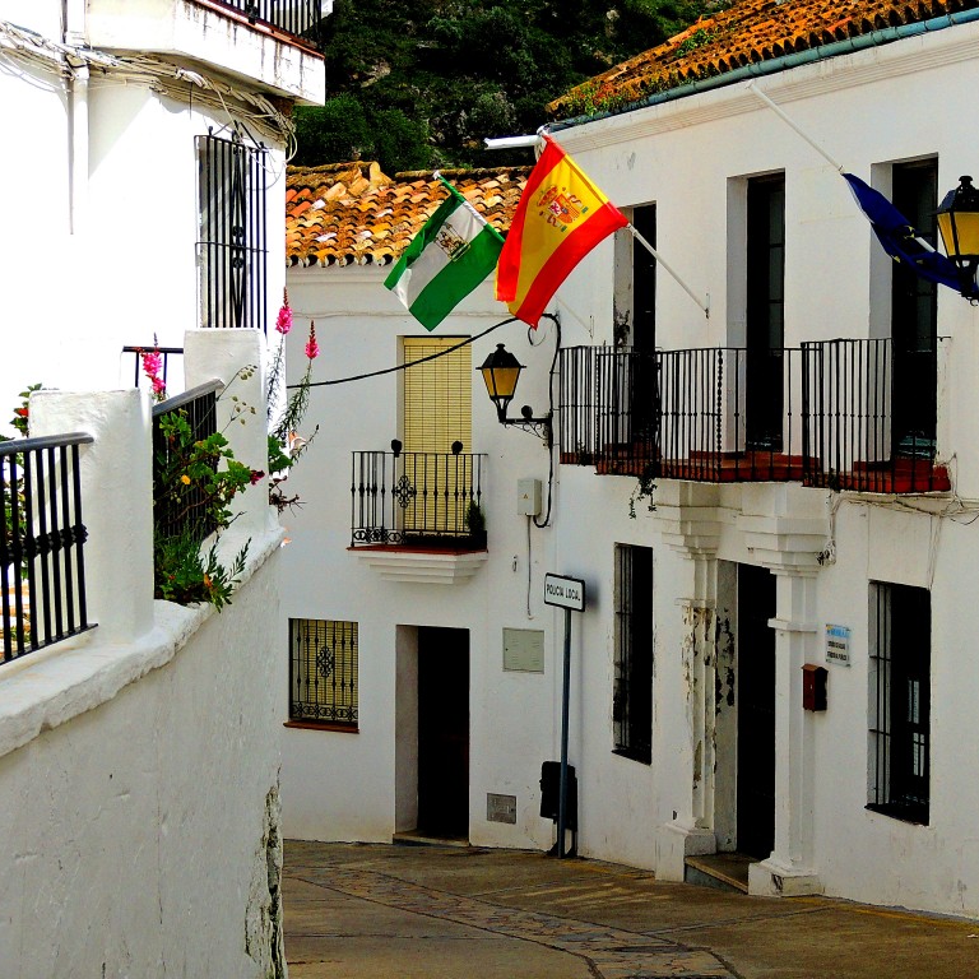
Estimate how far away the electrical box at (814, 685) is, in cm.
1425.0
